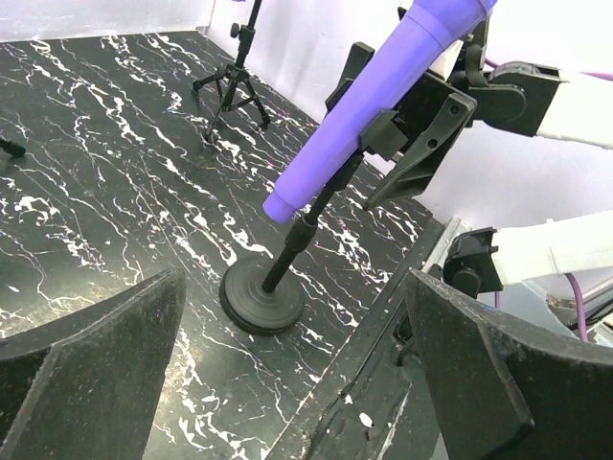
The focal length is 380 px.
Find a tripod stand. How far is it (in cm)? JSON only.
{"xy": [235, 72], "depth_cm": 63.0}
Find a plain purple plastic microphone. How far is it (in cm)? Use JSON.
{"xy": [433, 24], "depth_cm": 23.1}
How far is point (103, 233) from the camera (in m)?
0.444
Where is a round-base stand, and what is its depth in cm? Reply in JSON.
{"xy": [262, 313], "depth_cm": 44.4}
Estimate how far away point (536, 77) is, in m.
0.344
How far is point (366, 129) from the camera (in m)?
0.264
